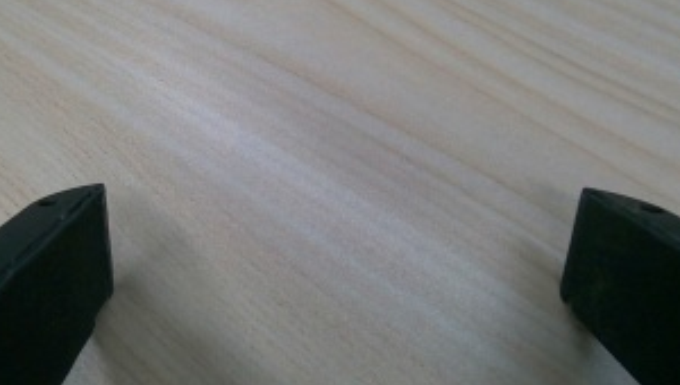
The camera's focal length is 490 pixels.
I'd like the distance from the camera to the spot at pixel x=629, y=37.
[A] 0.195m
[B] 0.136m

[B] 0.136m

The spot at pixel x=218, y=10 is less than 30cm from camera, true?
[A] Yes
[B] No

[A] Yes

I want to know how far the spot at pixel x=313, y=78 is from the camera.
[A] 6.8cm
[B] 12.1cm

[B] 12.1cm

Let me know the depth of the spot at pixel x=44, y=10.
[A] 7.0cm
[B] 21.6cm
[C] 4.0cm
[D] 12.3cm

[D] 12.3cm

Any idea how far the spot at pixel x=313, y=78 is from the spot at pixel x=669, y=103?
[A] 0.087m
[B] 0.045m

[A] 0.087m

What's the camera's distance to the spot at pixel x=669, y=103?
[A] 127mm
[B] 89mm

[A] 127mm

